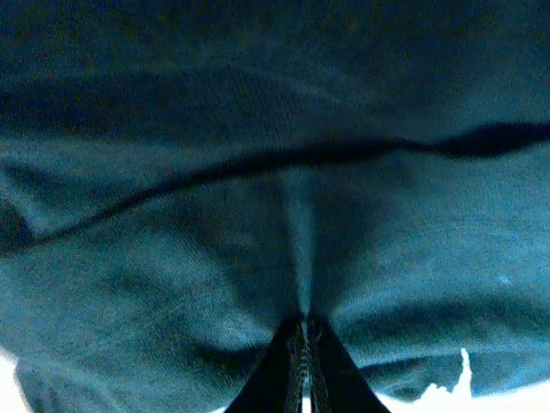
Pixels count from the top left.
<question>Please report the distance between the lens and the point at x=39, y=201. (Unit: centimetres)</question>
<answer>Approximately 8.3 cm.</answer>
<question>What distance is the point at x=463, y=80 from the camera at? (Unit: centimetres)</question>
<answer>About 7.1 cm.</answer>
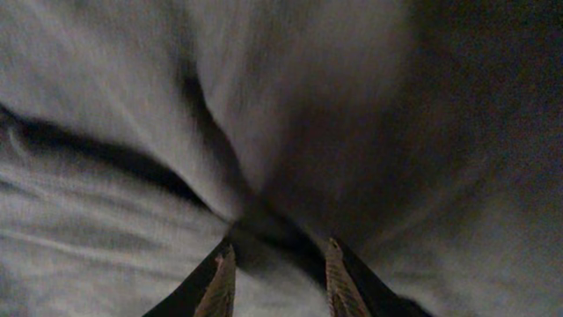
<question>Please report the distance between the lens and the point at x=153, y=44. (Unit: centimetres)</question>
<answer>Approximately 8.9 cm.</answer>
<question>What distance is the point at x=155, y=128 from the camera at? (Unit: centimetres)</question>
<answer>About 9.5 cm.</answer>
